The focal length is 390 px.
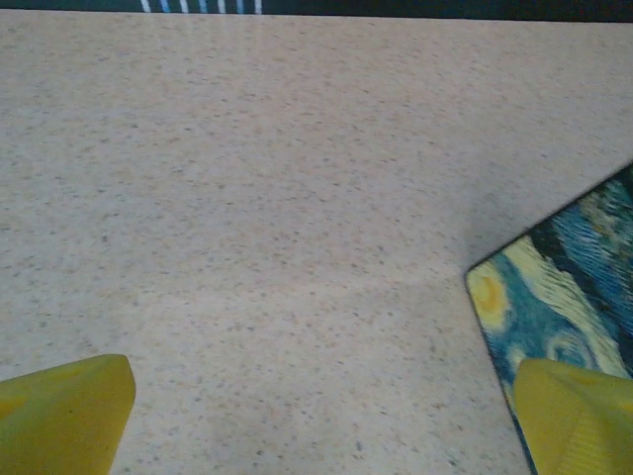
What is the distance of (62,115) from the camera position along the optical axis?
1.069 feet

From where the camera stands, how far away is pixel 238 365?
0.263 m

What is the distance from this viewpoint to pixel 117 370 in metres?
0.087

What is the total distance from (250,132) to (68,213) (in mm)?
158

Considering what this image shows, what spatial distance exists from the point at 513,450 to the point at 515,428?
0.014 meters

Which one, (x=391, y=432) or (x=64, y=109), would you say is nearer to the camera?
(x=391, y=432)

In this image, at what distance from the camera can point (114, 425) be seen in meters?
0.087

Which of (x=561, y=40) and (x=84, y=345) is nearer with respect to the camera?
(x=84, y=345)

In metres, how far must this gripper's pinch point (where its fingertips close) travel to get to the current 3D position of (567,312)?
0.181

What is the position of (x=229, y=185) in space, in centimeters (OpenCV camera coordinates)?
(-7.1, -4.2, 31.6)

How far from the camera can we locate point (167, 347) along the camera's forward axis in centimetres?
26.2

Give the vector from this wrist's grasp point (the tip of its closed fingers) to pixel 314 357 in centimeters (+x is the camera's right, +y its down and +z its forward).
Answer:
(-0.3, 5.0, 17.7)

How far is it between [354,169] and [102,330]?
0.229 metres

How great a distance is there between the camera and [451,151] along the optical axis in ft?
1.160

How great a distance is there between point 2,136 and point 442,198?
370 millimetres

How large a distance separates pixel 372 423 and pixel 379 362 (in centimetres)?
4.0

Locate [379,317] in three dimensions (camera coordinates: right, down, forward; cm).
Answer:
(4.7, 6.0, 28.6)

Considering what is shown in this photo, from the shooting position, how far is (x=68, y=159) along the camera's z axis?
1.018 feet

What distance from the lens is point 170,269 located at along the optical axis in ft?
0.931

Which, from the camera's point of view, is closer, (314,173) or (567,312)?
(567,312)

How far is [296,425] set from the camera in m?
0.252

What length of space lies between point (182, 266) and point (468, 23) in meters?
0.401

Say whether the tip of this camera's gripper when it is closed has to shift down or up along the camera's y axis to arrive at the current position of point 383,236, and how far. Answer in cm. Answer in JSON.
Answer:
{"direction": "up", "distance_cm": 3.5}

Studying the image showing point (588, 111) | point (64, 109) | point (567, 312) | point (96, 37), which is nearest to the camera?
point (567, 312)

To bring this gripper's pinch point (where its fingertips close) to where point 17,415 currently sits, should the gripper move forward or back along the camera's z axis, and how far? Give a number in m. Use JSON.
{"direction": "back", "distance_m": 0.029}

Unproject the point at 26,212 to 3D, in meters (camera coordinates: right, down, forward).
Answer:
(-0.220, -0.019, 0.289)

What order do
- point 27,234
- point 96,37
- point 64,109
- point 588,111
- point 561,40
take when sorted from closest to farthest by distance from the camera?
point 27,234 → point 64,109 → point 96,37 → point 588,111 → point 561,40
